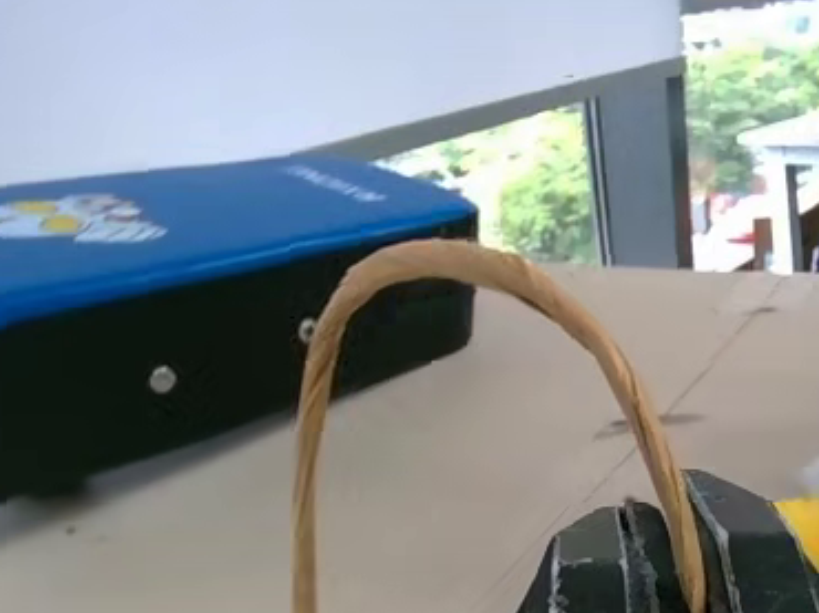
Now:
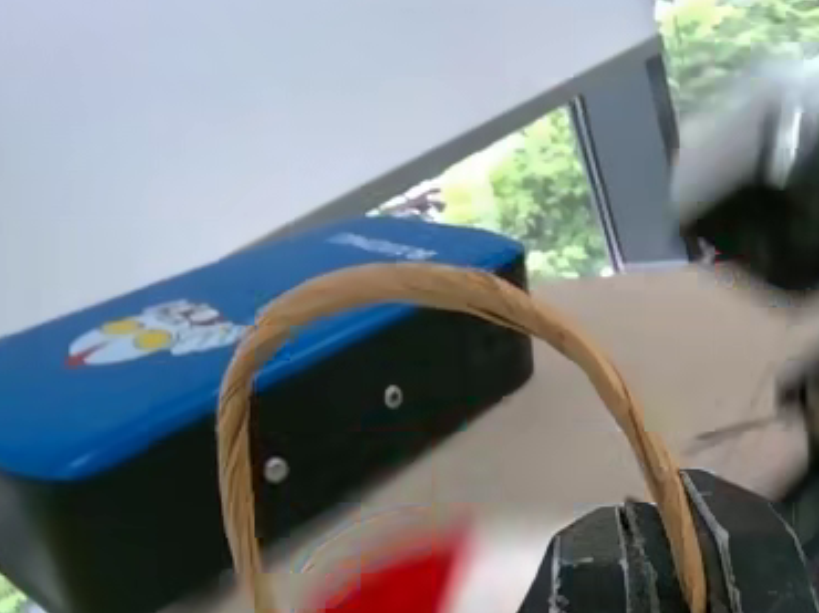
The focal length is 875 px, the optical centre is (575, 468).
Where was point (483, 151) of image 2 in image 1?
[478, 134]
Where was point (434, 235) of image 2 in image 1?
[390, 183]
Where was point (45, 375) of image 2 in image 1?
out of view
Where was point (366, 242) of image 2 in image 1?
[317, 177]
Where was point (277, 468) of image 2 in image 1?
[164, 378]
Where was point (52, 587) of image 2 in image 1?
out of view
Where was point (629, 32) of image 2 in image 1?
[654, 51]
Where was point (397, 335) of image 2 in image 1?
[321, 266]
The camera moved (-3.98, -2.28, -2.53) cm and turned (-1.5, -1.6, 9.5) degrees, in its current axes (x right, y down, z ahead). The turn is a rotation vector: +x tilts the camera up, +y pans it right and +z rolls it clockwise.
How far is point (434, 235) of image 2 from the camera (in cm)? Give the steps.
Same point in image 1: (390, 183)
Lens distortion: small
Without the rotation = (390, 183) rotated by (1.5, 1.6, -9.5) degrees = (367, 192)
Disparity in x = 367 - 434 = -67 px
Pixels from centre = 367 - 575 = -208 px
Depth = (focal length * move right - pixels from centre * move ahead) / disparity = (875 * (-3.98) - (-208) * (-2.53)) / (-67) = (-3482.5 - 526.24) / (-67) = -4008.74 / (-67) = 59.8 cm
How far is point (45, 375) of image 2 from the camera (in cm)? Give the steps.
Same point in image 1: out of view, so can't triangulate
Estimated depth: about 44.9 cm
